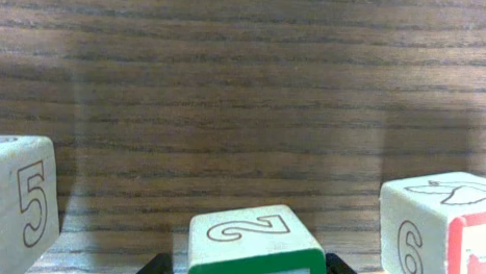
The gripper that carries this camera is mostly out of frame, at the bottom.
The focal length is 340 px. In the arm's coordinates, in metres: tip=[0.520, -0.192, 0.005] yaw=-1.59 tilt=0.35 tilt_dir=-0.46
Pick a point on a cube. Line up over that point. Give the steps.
Cube: pixel (257, 258)
Spot straight below the gripper: (239, 273)
Gap right in the picture ≈ 0.000 m
Gap up in the picture ≈ 0.015 m
Picture right, in the arm's axes = (cos(yaw), sin(yaw)) = (cos(-1.59), sin(-1.59)) = (-0.019, -1.000)
Picture up, in the arm's axes = (-sin(yaw), cos(yaw)) = (1.000, -0.019)
Move = gap right × picture right + gap up × picture up = 0.000 × (-0.019, -1.000) + 0.015 × (1.000, -0.019) = (0.015, 0.000) m
New position = tip + move = (0.520, -0.192) + (0.015, 0.000) = (0.535, -0.192) m
Length of the move = √(0.015² + 0.000²) = 0.015 m
Lined up to begin with (within 0.02 m)? 0.015 < 0.02, so yes
